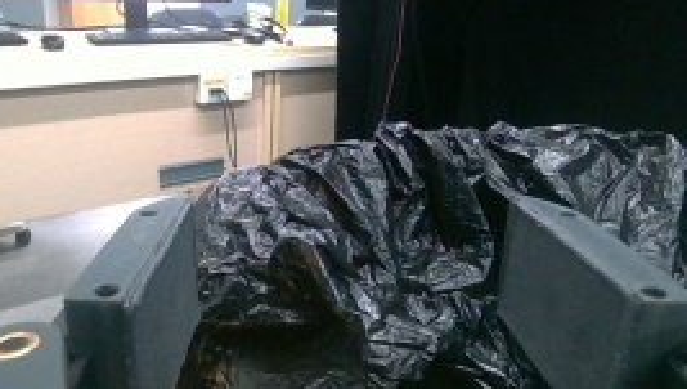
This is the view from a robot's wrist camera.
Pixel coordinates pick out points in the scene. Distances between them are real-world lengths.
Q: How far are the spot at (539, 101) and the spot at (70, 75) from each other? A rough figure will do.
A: About 4 ft apart.
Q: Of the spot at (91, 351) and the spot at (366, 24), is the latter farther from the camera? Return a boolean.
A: True
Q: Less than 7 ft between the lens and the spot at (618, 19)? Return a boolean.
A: True
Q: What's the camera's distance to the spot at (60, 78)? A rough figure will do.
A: The spot at (60, 78) sits about 4 ft away.
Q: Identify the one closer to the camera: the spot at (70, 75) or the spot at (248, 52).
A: The closer one is the spot at (70, 75).
